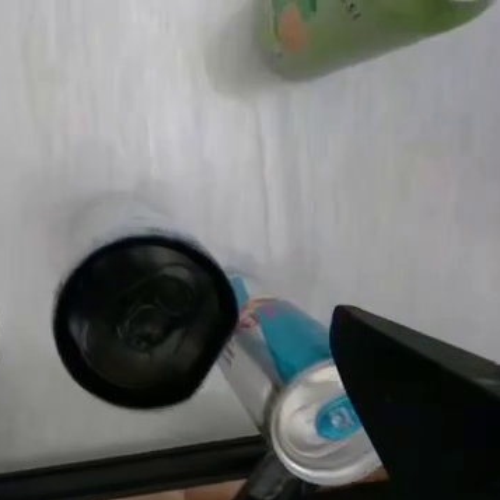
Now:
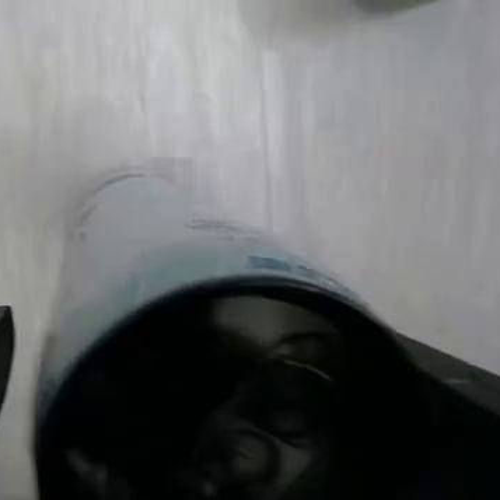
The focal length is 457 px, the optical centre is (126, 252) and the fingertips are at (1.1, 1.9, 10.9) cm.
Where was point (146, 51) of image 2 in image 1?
[126, 107]
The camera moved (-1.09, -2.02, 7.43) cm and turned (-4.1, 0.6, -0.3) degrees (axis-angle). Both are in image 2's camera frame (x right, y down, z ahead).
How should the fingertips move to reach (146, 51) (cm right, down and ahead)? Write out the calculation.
In image 1: (126, 107)
Lens distortion: small
Without the rotation = (126, 107) rotated by (4.1, -0.6, 0.3) degrees = (122, 70)
Shift in x = 122 - 146 = -24 px
Pixels from centre = 122 - 126 = -4 px
Depth = (focal length × move right - pixels from centre × move ahead) / shift = (457 × (-1.09) - (-4) × 7.43) / (-24) = (-498.13 - (-29.72)) / (-24) = -468.41 / (-24) = 19.5 cm
Right of the camera = (x - centre x) × depth / focal length = (146 - 126) × 19.5 / 457 = 0.9 cm
Down from the camera = (y - centre y) × depth / focal length = (51 - 252) × 19.5 / 457 = -8.6 cm
Offset = (right, down, depth) - fingertips = (0.9, -8.6, 19.5) - (1.1, 1.9, 10.9) = (-0.2, -10.5, 8.6) cm
Between the fingers? no
